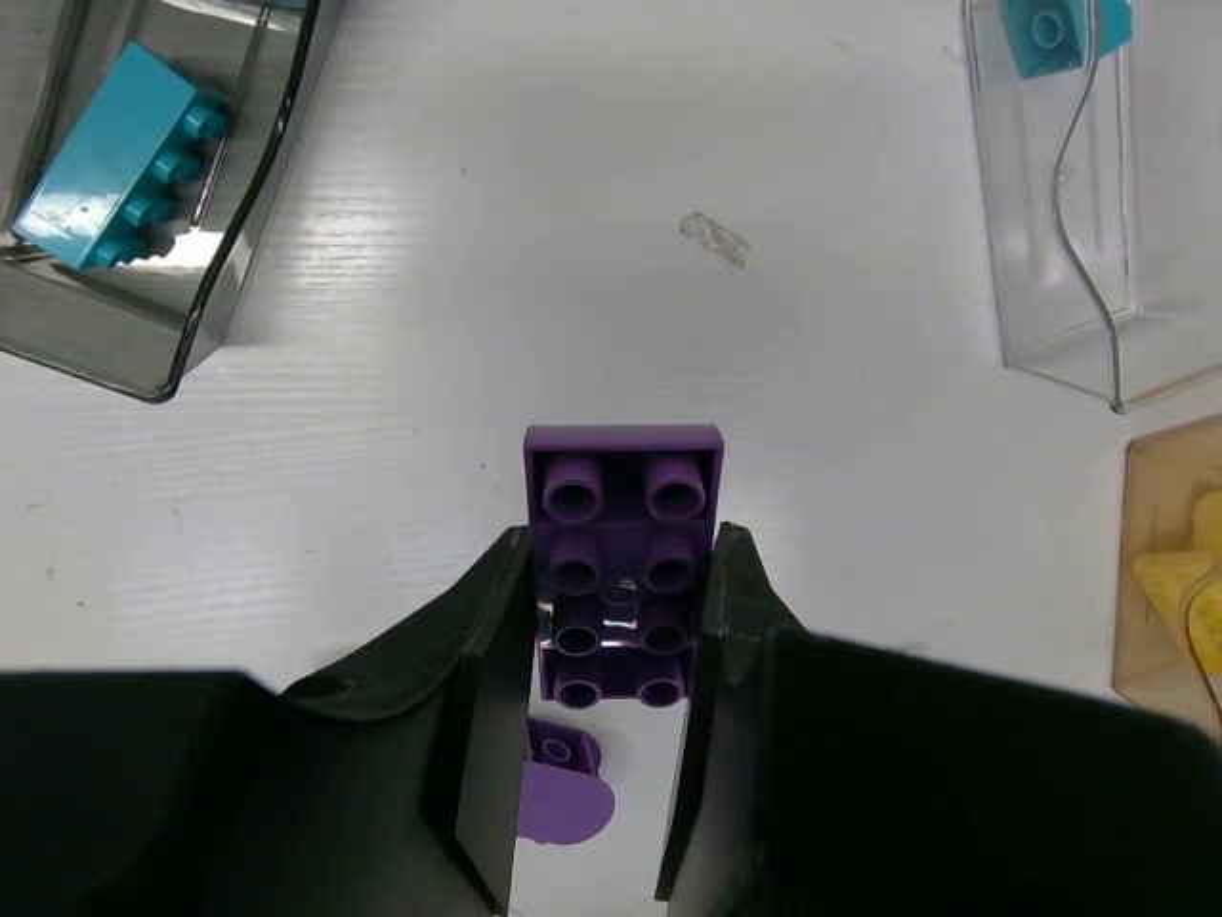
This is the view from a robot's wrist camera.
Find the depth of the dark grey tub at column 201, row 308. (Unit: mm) The camera is 199 millimetres from the dark grey tub at column 201, row 308.
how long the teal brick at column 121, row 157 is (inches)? Roughly 2.5 inches.
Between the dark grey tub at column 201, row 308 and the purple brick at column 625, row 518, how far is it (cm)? About 14.4 centimetres, straight-line.
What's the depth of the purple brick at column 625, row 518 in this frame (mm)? Depth: 126 millimetres.
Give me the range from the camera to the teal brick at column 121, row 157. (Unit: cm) Depth: 20.9 centimetres.
